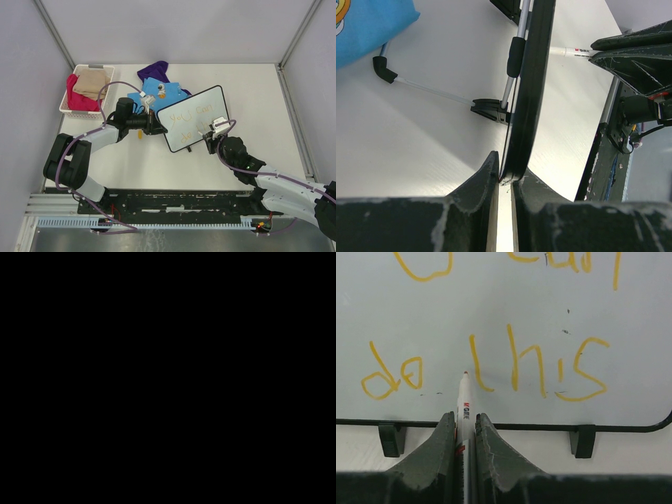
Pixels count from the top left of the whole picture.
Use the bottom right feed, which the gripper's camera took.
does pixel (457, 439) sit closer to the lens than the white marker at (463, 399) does Yep
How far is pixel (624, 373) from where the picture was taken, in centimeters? Approx. 22 centimeters
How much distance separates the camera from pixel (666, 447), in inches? Approx. 11 inches
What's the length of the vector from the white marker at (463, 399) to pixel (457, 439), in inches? Approx. 2 inches
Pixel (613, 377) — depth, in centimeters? Approx. 22 centimeters
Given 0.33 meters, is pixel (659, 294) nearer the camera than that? Yep
